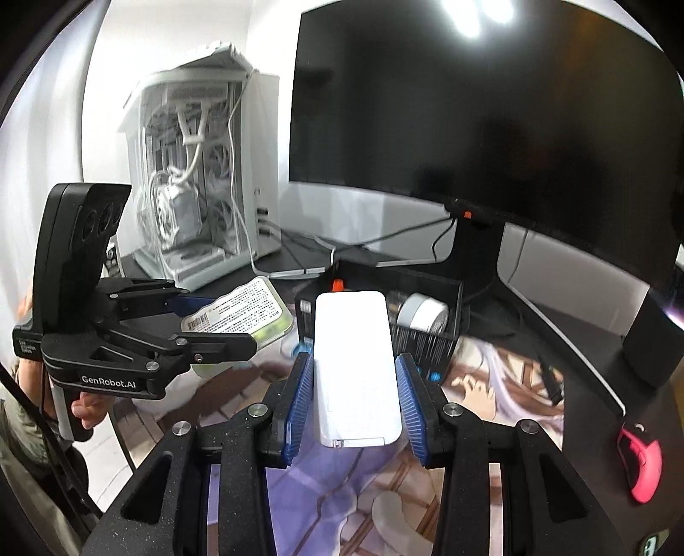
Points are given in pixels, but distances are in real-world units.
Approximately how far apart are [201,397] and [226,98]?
1.576 feet

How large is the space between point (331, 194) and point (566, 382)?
78.1cm

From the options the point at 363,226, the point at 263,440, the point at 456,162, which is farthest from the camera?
the point at 363,226

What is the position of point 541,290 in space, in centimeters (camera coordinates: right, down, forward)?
(45.8, -1.5, 52.8)

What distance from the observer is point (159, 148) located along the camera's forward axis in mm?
429

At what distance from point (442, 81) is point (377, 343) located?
1.023ft

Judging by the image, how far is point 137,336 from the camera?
104mm

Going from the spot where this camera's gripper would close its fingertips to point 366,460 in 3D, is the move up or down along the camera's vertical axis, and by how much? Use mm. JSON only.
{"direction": "down", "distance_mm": 104}

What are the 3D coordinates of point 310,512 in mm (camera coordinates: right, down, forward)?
(-34, 165, 149)

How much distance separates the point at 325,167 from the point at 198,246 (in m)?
0.350

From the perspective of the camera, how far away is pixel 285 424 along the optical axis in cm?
7.4

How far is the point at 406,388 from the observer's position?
9.7cm

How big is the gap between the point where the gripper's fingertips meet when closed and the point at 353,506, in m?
0.129

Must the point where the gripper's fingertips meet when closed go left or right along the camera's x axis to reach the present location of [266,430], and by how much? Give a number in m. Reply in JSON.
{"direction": "left", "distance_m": 0.029}

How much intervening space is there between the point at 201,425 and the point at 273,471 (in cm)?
8.9

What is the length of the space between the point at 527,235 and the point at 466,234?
0.213 m

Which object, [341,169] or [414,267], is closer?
[341,169]

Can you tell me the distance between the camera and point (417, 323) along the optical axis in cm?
28.1

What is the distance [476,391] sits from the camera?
25.7cm

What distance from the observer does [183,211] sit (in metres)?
0.394

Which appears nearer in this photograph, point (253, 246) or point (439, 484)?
point (439, 484)

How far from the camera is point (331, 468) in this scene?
186 millimetres

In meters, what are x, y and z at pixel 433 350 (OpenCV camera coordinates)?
(0.076, 0.052, 0.242)

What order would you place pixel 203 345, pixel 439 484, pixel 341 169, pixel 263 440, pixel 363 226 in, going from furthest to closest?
pixel 363 226, pixel 341 169, pixel 439 484, pixel 203 345, pixel 263 440

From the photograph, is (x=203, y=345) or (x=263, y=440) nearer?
(x=263, y=440)

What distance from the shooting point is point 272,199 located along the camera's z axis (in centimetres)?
50.7

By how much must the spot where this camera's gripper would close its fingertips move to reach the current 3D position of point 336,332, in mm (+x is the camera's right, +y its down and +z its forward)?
(-10, -18, 6)
